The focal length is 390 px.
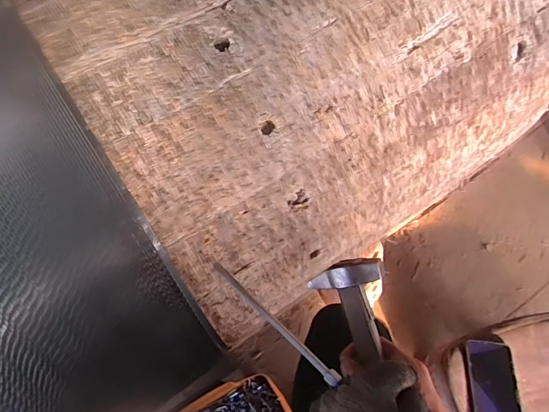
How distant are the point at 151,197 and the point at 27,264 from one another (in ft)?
0.398

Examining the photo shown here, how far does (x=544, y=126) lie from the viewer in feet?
3.763

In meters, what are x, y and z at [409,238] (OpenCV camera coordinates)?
(0.336, 0.081, 1.040)

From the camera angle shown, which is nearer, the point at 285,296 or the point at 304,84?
the point at 304,84

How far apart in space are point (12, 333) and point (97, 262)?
9.2 centimetres

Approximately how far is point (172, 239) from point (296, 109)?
184 millimetres

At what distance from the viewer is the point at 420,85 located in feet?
1.541

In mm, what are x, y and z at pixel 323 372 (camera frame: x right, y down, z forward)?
(37, 132, 322)

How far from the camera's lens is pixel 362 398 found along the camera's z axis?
0.873 ft

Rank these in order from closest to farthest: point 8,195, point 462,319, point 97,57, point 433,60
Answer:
point 8,195
point 97,57
point 433,60
point 462,319

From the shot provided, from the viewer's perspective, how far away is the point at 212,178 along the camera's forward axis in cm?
38.3

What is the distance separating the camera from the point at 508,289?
39.70 inches

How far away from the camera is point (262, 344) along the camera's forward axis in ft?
2.991

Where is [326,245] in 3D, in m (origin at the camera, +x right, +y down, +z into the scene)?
(0.062, 0.048, 0.500)

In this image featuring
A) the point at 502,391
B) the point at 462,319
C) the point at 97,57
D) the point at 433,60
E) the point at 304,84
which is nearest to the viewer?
the point at 97,57

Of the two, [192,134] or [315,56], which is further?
[315,56]

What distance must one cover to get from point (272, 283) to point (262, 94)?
0.723 feet

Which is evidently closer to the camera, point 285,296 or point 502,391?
point 285,296

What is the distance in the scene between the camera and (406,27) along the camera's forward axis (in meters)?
0.450

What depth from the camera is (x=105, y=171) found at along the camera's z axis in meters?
0.341

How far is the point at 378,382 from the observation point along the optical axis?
271mm

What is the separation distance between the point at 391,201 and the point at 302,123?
7.38 inches

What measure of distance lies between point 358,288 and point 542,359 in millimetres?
500
